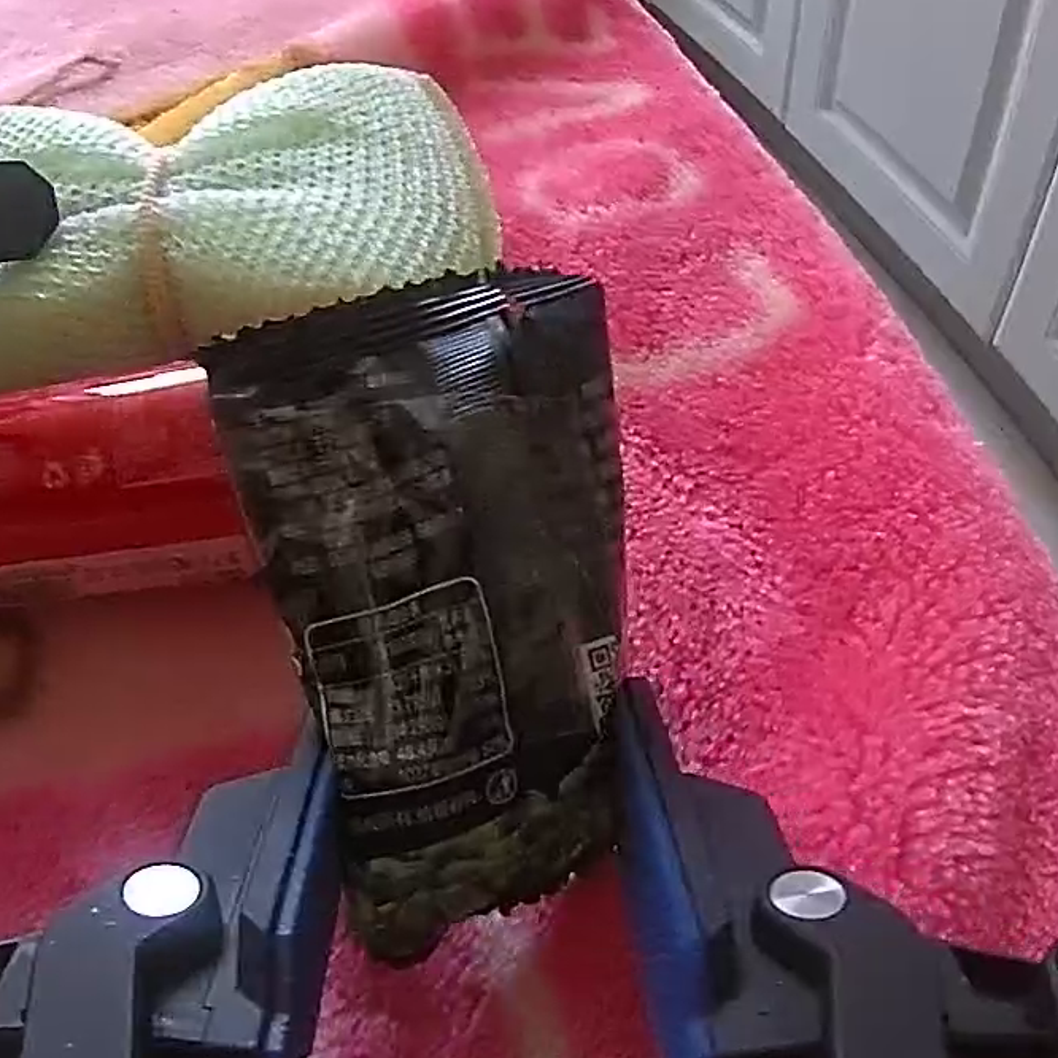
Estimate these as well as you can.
Q: Between the black snack bag and the red can, what's closest to the camera?
A: The black snack bag
Q: What's the black snack bag's width in inches?
A: Approx. 1.5in
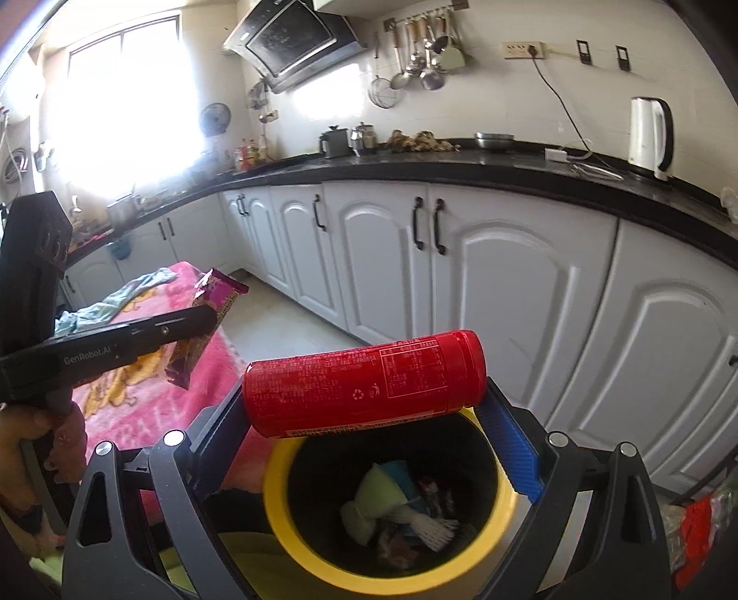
Q: What's the red can's width in inches?
A: Approx. 1.2in
